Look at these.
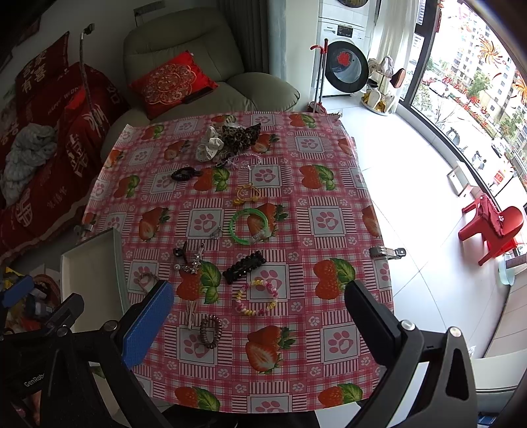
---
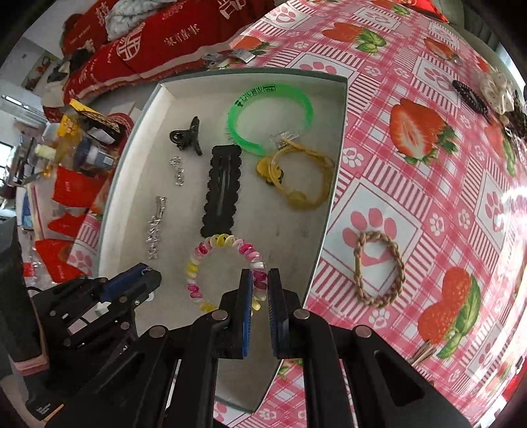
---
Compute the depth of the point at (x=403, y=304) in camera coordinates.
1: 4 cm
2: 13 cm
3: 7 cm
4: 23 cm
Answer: 2: 13 cm
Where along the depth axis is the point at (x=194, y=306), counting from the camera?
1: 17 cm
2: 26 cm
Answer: 1: 17 cm
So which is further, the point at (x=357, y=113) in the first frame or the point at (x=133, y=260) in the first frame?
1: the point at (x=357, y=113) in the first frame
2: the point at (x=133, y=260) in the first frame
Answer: 1: the point at (x=357, y=113) in the first frame
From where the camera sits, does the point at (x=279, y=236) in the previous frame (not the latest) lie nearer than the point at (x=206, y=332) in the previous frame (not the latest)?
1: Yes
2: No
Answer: 2: No
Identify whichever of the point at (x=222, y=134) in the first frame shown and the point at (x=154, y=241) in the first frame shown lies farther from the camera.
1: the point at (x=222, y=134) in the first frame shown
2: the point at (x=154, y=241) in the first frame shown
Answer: 1: the point at (x=222, y=134) in the first frame shown
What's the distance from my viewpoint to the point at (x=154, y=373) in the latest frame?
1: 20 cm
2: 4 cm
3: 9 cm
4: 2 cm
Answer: 2: 4 cm
